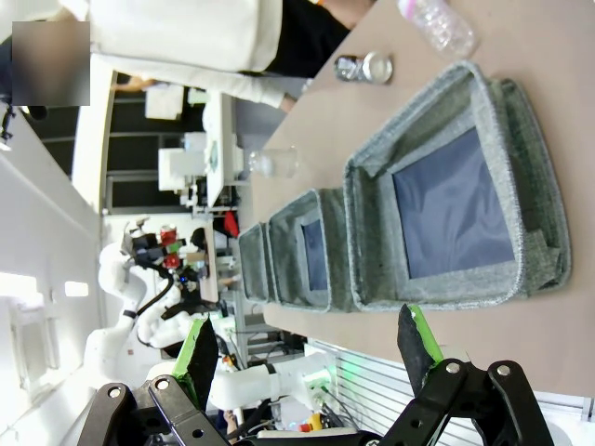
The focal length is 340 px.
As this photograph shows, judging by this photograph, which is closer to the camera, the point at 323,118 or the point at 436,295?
the point at 436,295

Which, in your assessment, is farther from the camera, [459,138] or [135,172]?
[135,172]

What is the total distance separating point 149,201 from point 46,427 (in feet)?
14.746

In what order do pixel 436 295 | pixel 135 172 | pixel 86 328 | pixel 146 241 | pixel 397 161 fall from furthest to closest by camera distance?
pixel 135 172 → pixel 86 328 → pixel 146 241 → pixel 397 161 → pixel 436 295

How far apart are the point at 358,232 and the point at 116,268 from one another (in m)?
0.807

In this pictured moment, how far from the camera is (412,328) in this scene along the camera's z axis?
0.123 meters

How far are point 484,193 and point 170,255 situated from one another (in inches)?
34.68

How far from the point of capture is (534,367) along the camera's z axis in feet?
0.896

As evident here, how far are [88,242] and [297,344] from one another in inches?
144.84

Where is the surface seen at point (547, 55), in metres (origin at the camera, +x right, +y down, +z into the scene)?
(0.250, -0.175, 0.235)

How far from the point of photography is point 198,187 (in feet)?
19.246

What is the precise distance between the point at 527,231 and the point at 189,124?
21.182 ft

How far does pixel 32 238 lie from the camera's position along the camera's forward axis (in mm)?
2491

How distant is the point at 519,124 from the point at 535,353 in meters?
0.237

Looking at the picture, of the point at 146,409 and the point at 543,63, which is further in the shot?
the point at 543,63

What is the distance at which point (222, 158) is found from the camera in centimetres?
208.2

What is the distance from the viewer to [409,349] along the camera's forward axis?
0.404 feet

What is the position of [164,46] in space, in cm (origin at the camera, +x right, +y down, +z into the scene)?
(-30.8, -43.2, 67.4)

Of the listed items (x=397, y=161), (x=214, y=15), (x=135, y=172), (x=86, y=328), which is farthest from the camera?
(x=135, y=172)

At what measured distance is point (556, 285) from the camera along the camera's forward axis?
0.247m

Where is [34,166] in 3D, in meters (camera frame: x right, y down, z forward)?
(-2.552, -0.632, 2.587)

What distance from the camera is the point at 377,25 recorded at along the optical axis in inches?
19.46

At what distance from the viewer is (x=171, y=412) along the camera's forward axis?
0.082m
